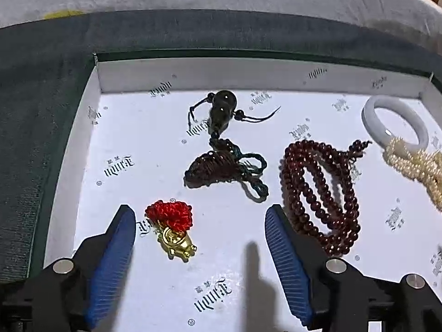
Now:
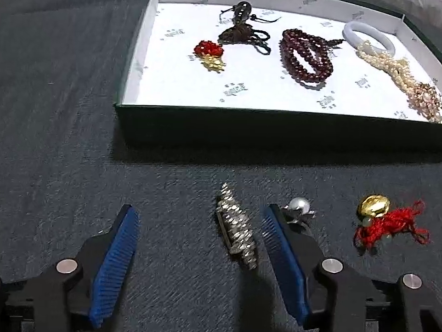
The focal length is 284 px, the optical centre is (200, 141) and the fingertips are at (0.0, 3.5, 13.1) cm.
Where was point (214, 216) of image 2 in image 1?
out of view
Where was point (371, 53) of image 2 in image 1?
[403, 155]
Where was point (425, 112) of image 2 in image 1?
out of view
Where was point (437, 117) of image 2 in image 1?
out of view
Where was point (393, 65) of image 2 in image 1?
[429, 170]
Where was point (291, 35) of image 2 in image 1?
[297, 153]
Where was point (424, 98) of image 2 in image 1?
out of view
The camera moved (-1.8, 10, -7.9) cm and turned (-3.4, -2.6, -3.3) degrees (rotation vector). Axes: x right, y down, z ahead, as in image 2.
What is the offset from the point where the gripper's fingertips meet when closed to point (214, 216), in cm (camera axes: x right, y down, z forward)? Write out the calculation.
Same point in image 1: out of view, so can't triangulate
Depth by eye ≈ 14.0 cm
Right of the camera = (x - centre x) * depth / focal length = (214 - 200) * 14.0 / 284 = 0.7 cm
Down from the camera = (y - centre y) * depth / focal length = (216 - 141) * 14.0 / 284 = 3.7 cm
Offset = (right, down, depth) - fingertips = (0.7, 3.7, 14.0) - (0.0, 3.5, 13.1) = (0.7, 0.2, 0.9) cm
Is that point where the fingertips would close? maybe
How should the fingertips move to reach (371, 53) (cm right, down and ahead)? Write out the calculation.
Same point in image 1: (403, 155)
Lens distortion: too large to triangulate
Depth by eye ≈ 24.5 cm
Right of the camera ≈ 17.6 cm
Down from the camera ≈ -9.0 cm
Offset = (right, down, depth) - fingertips = (17.6, -9.0, 24.5) - (0.0, 3.5, 13.1) = (17.6, -12.5, 11.4) cm
Is that point where the fingertips would close? no
